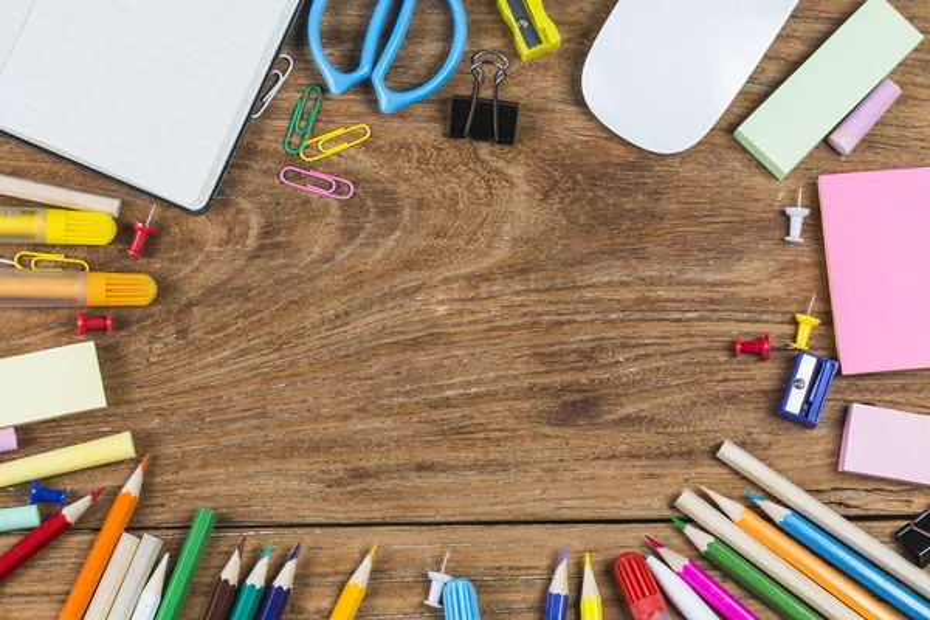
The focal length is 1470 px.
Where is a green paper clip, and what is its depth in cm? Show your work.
Pixel: (307, 121)
Opposite edges: (290, 152), (316, 84)
Apparent size = √((316 - 290)² + (152 - 84)²) = 73 px
Real size ≈ 2.8 cm
Depth = focal length · real size / apparent size = 1470 · 2.8 / 73 = 56.4 cm
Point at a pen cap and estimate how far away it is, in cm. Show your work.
Pixel: (78, 228)
Opposite edges: (45, 227), (115, 230)
Apparent size = √((115 - 45)² + (230 - 227)²) = 70 px
Real size ≈ 2.6 cm
Depth = focal length · real size / apparent size = 1470 · 2.6 / 70 = 54.6 cm
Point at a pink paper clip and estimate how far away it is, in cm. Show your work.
Pixel: (318, 188)
Opposite edges: (281, 174), (354, 192)
Apparent size = √((354 - 281)² + (192 - 174)²) = 75 px
Real size ≈ 2.9 cm
Depth = focal length · real size / apparent size = 1470 · 2.9 / 75 = 56.8 cm
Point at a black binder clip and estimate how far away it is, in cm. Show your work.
Pixel: (485, 110)
Opposite edges: (484, 140), (490, 50)
Apparent size = √((490 - 484)² + (140 - 50)²) = 90 px
Real size ≈ 3.4 cm
Depth = focal length · real size / apparent size = 1470 · 3.4 / 90 = 55.5 cm
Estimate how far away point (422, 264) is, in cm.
55.8
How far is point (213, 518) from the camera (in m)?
0.539
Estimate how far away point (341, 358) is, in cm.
55.3
